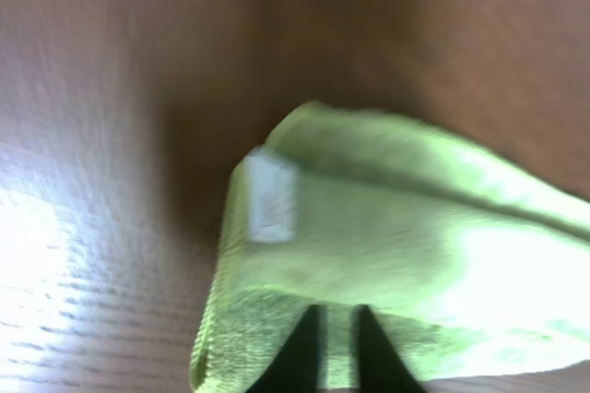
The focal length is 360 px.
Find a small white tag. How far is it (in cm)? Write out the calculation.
Location: (273, 173)
Edges: (272, 152), (272, 241)
Apparent size = 241 - 152 = 89 px
Actual size ≈ 3.5 cm
Distance from the camera = focal length · actual size / apparent size = 360 · 3.5 / 89 = 14.2 cm
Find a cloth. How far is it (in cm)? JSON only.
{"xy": [440, 239], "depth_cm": 18.0}
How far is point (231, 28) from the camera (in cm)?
12.0
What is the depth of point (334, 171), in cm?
15.4
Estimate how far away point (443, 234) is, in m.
0.181
